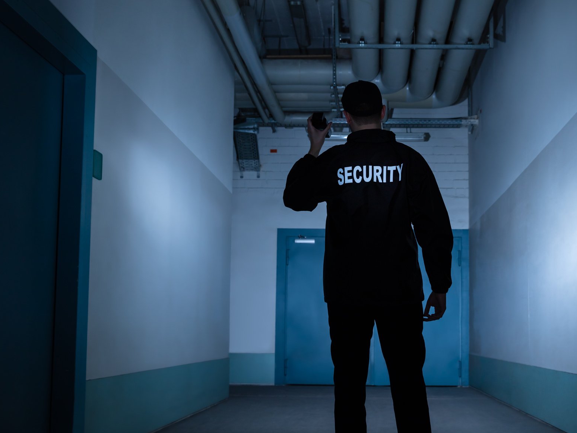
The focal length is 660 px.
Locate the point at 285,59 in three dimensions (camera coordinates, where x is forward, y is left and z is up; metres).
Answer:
(7.08, 0.02, 1.65)

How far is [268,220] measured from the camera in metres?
8.44

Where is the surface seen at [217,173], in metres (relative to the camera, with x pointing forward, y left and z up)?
(6.16, 0.64, 0.39)

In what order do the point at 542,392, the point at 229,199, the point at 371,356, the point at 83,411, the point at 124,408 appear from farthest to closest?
the point at 371,356 → the point at 229,199 → the point at 542,392 → the point at 124,408 → the point at 83,411

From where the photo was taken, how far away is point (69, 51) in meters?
3.08

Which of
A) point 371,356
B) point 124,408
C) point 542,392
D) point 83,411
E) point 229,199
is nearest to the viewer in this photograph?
point 83,411

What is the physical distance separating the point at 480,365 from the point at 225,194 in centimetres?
329

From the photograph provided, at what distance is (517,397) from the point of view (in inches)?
208

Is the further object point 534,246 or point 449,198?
point 449,198

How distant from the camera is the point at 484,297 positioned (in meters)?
6.78

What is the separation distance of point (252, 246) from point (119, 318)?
4.78 m

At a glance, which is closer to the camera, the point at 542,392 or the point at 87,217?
the point at 87,217

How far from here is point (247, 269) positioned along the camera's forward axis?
27.4 ft

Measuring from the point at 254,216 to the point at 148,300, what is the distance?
173 inches

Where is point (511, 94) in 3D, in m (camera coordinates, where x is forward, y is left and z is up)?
(5.71, -1.96, 1.08)

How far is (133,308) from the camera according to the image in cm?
387

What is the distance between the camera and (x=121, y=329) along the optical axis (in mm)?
3669

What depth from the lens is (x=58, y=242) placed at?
10.3 feet

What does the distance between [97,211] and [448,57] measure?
172 inches

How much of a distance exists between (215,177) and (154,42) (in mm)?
1875

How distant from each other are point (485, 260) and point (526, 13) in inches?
102

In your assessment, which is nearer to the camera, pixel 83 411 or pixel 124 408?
pixel 83 411

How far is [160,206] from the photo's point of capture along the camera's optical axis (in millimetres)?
4414
